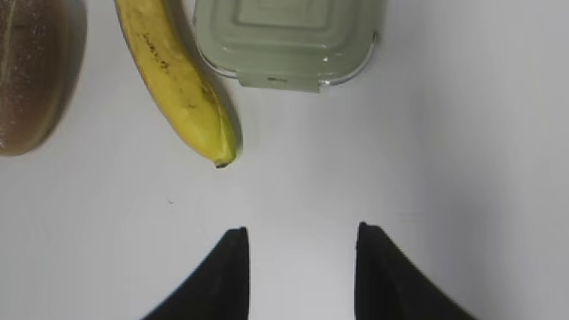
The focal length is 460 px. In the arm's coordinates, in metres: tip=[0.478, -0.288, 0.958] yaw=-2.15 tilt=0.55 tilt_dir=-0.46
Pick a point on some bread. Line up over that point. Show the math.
Bread: at (34, 23)
Spot straight below the gripper: (315, 234)
Error right in the picture ≈ -0.162 m
Error up in the picture ≈ 0.126 m
Picture right, in the arm's axes = (cos(yaw), sin(yaw)) = (cos(-2.15), sin(-2.15)) = (-0.547, -0.837)
Picture up, in the arm's axes = (-sin(yaw), cos(yaw)) = (0.837, -0.547)
Move = error right × picture right + error up × picture up = -0.162 × (-0.547, -0.837) + 0.126 × (0.837, -0.547) = (0.194, 0.067) m
Goal = tip + move = (0.478, -0.288) + (0.194, 0.067) = (0.672, -0.221) m
Length of the move = √(0.194² + 0.067²) = 0.205 m
Lined up to begin with (within 0.02 m)? 0.205 ≥ 0.02, so no
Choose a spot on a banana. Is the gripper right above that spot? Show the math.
Banana: at (186, 97)
Spot straight below the gripper: (315, 234)
Error right in the picture ≈ -0.073 m
Error up in the picture ≈ 0.081 m
Picture right, in the arm's axes = (cos(yaw), sin(yaw)) = (cos(-2.15), sin(-2.15)) = (-0.547, -0.837)
Picture up, in the arm's axes = (-sin(yaw), cos(yaw)) = (0.837, -0.547)
Move = error right × picture right + error up × picture up = -0.073 × (-0.547, -0.837) + 0.081 × (0.837, -0.547) = (0.108, 0.017) m
Goal = tip + move = (0.478, -0.288) + (0.108, 0.017) = (0.586, -0.271) m
Length of the move = √(0.108² + 0.017²) = 0.109 m
Lined up (within 0.02 m)? 0.109 ≥ 0.02, so no
